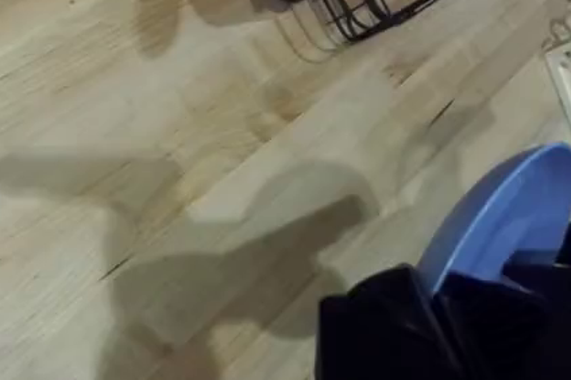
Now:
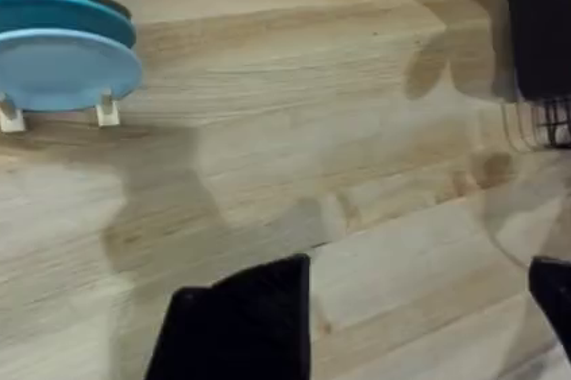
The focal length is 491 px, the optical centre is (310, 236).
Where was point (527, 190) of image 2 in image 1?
[344, 100]
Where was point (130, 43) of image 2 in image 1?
out of view
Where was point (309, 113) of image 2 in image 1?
[29, 130]
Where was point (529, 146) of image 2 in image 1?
[327, 50]
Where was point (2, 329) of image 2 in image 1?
out of view
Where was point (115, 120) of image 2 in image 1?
out of view
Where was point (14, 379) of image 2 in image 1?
out of view
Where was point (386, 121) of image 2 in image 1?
[135, 98]
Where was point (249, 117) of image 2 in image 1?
out of view
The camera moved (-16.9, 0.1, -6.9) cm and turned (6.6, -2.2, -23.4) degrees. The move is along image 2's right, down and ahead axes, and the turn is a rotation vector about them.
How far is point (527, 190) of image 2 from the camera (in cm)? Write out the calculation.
Same point in image 1: (344, 100)
Lens distortion: small
Without the rotation = (344, 100) rotated by (-6.6, 2.2, 23.4) degrees = (401, 185)
Disparity in x = 401 - 527 = -126 px
Pixels from centre = 401 - 310 = 91 px
Depth = (focal length × move right - pixels from centre × move ahead) / disparity = (491 × (-16.9) - 91 × (-6.9)) / (-126) = (-8297.9 - (-627.9)) / (-126) = -7670 / (-126) = 60.9 cm
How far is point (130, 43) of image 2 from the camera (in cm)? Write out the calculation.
Same point in image 1: out of view, so can't triangulate
Depth by eye ≈ 33.3 cm
